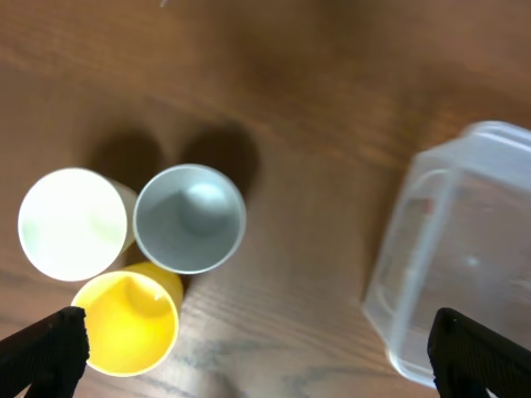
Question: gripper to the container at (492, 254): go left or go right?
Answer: Right.

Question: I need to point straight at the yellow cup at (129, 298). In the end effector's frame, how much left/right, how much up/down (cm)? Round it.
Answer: Left: 11 centimetres, then down: 16 centimetres.

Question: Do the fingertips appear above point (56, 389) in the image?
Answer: Yes.

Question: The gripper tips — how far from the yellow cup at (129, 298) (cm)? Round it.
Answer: 27 centimetres.

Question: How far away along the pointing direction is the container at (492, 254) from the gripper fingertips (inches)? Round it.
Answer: 8 inches.

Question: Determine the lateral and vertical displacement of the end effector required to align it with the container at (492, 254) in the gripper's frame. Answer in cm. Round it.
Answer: Right: 23 centimetres, then down: 12 centimetres.

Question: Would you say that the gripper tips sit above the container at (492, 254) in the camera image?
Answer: No.

